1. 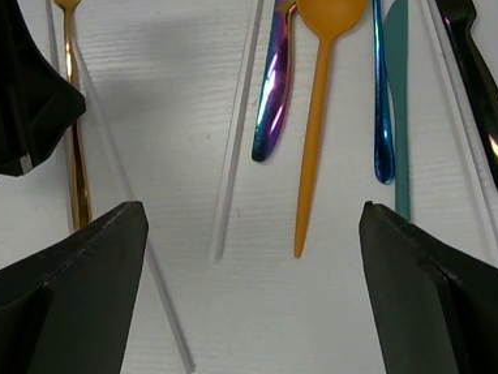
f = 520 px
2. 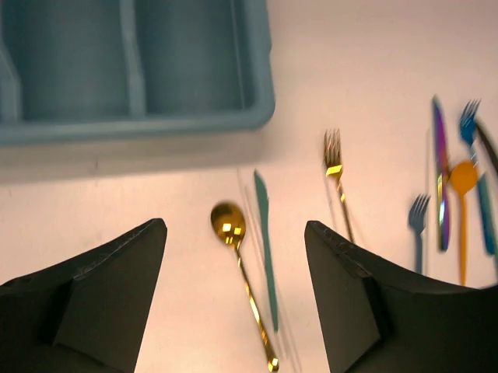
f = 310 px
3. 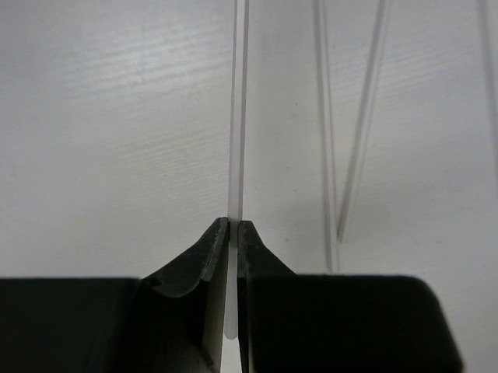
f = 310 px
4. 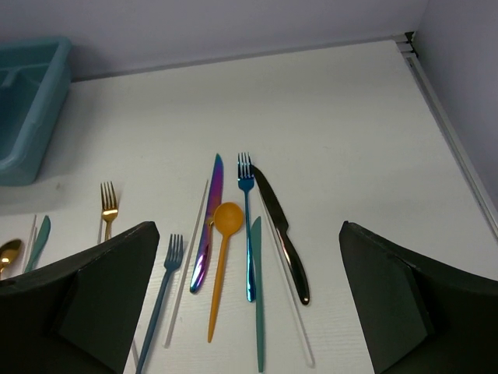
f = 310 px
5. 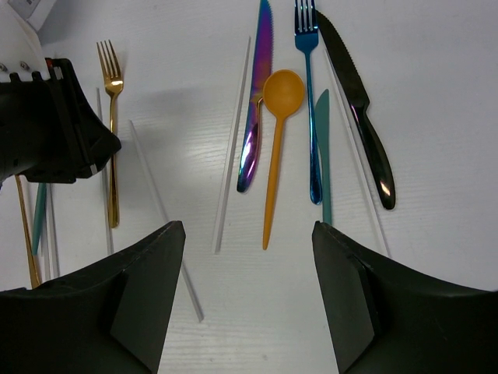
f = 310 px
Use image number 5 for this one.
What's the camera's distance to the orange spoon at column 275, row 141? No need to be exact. The z-distance from the camera to the orange spoon at column 275, row 141 is 30 cm.
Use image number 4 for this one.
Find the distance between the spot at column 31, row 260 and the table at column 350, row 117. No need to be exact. Straight-line distance, the spot at column 31, row 260 to the table at column 350, row 117: 53 cm.
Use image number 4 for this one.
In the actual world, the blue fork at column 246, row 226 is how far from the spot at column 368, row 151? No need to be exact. A string stretched from the blue fork at column 246, row 226 to the spot at column 368, row 151 would measure 22 cm.
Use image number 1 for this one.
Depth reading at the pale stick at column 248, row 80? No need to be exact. As far as I can tell, the pale stick at column 248, row 80 is 31 cm from the camera.
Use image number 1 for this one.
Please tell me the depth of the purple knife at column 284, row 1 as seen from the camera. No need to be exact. The z-distance from the camera to the purple knife at column 284, row 1 is 31 cm.
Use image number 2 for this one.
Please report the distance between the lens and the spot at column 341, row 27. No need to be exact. Relative to the camera, the spot at column 341, row 27 sits at a depth of 42 cm.
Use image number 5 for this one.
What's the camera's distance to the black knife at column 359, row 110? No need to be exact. From where the picture was taken, the black knife at column 359, row 110 is about 29 cm away.
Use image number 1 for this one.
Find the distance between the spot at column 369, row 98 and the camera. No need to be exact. The z-distance from the camera to the spot at column 369, row 98 is 30 cm.
